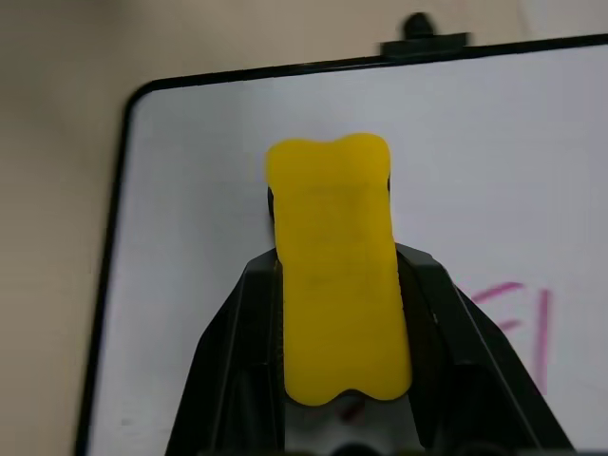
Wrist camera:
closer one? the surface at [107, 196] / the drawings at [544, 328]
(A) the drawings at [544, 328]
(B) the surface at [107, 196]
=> (A)
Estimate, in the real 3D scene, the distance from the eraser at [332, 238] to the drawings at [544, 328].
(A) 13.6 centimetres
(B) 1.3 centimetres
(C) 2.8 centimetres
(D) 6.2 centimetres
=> (D)
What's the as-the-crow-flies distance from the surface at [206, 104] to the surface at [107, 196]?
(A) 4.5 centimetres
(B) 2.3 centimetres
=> (A)
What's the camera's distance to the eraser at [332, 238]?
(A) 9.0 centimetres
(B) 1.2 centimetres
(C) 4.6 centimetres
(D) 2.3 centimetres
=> (A)
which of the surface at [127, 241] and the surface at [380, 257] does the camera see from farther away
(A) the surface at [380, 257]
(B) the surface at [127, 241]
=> (B)
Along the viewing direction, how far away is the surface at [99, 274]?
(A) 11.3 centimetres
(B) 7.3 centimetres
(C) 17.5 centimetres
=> (A)
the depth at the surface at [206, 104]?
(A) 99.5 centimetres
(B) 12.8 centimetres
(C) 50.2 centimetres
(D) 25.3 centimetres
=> (B)
